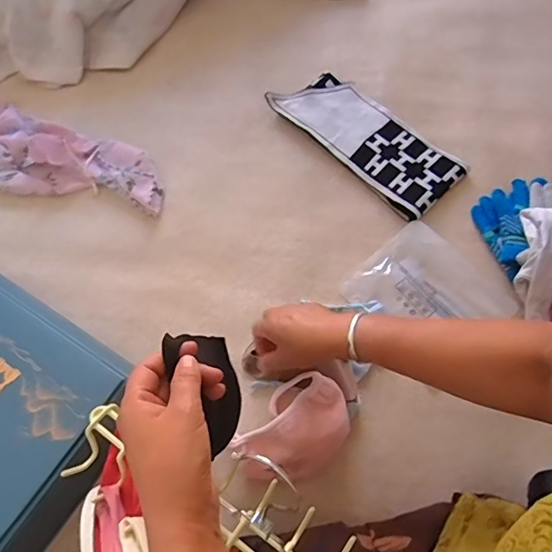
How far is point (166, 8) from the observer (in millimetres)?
844

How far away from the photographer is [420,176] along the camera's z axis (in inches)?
27.85

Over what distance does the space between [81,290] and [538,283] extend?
23.34 inches

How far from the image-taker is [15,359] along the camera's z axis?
49.2 centimetres

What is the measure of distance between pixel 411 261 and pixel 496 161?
0.704ft

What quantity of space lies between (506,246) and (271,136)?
376mm

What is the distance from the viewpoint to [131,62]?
2.668 feet

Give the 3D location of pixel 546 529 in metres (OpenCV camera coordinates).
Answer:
(0.141, 0.132, 0.250)

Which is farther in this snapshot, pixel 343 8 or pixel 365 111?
pixel 343 8

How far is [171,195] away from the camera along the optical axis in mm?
713

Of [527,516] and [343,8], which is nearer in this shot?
[527,516]

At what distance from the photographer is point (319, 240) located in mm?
687

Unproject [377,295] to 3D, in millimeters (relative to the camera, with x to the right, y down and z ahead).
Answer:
(134, 27, 640)

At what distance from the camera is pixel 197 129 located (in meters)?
0.775

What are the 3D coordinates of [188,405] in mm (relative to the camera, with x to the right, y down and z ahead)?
(-56, 84, 307)

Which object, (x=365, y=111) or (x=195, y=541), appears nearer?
(x=195, y=541)

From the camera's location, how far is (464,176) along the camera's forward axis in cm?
71.1

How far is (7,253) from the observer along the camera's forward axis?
2.190ft

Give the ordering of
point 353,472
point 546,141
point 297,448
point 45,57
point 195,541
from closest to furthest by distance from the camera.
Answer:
point 195,541 → point 297,448 → point 353,472 → point 546,141 → point 45,57

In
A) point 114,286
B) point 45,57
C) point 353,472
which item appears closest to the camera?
point 353,472

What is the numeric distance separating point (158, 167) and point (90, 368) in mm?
364

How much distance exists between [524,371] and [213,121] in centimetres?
59.3

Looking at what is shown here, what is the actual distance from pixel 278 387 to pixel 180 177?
0.356 metres
